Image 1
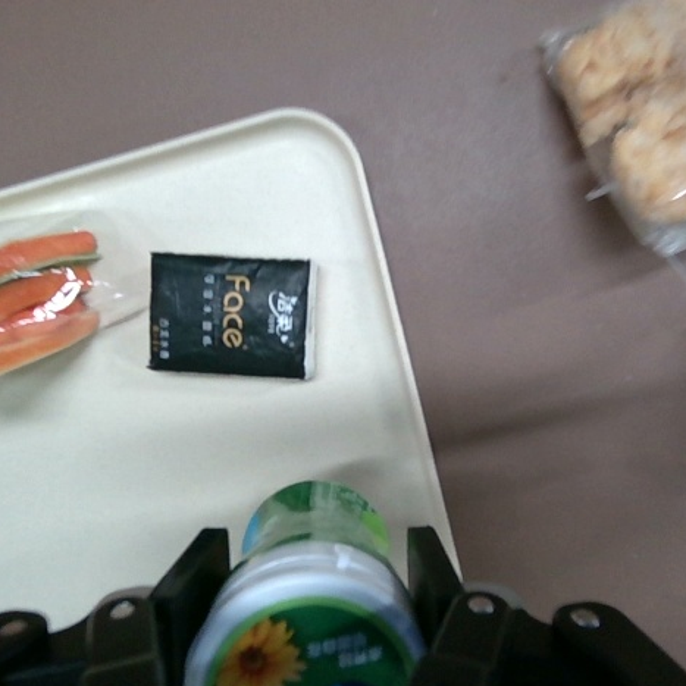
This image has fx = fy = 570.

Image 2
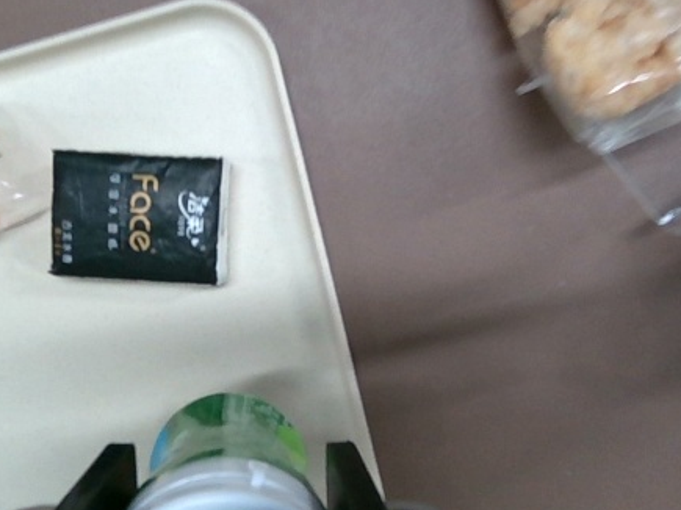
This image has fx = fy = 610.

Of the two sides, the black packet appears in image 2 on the left.
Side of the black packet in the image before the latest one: left.
